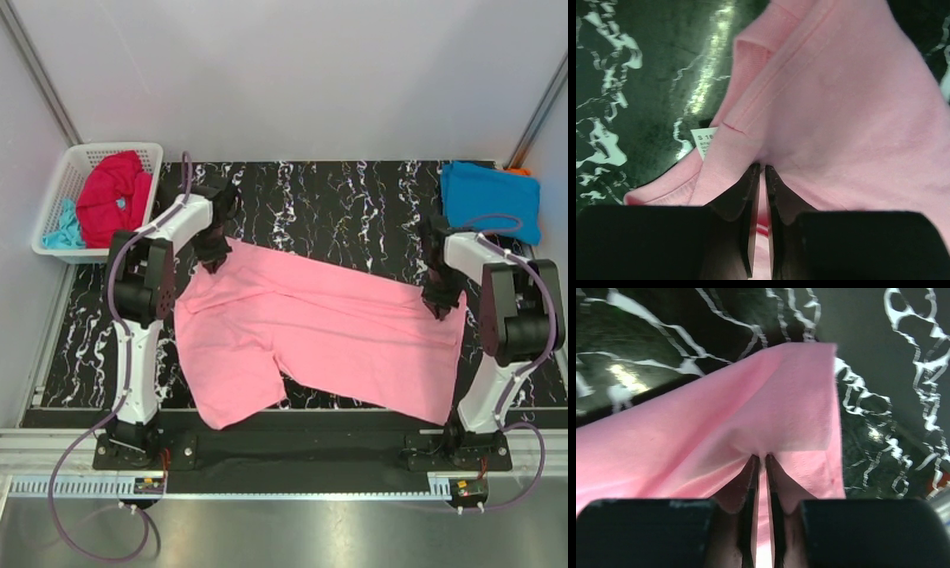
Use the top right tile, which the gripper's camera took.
gap between jaw tips and the white label at pixel (706, 142)? In cm, please. A rough figure will do. 4 centimetres.
